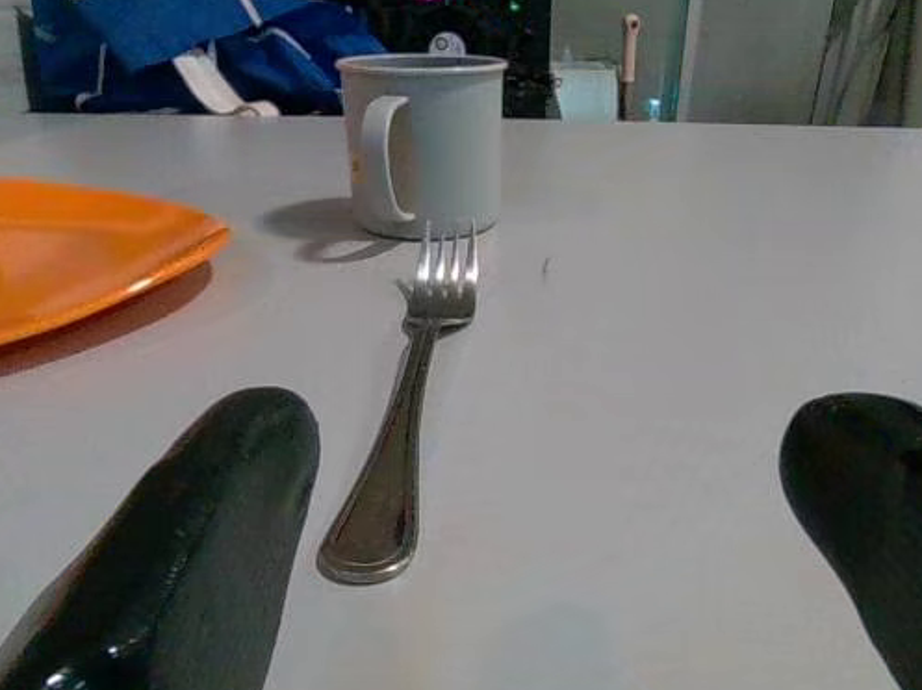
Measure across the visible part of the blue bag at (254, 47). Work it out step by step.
Actual size: about 36.8 cm
Edges: (35, 39), (376, 53)
Apparent size = sqrt((376 - 35)^2 + (53 - 39)^2) = 341 px
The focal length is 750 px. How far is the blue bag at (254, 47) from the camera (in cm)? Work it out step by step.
Depth = focal length * actual size / apparent size = 750 * 36.8 / 341 = 80.9 cm
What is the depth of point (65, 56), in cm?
80.8
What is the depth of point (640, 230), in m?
0.382
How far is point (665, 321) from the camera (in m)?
0.283
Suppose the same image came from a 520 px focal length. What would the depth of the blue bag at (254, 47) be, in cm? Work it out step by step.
Depth = focal length * actual size / apparent size = 520 * 36.8 / 341 = 56.1 cm
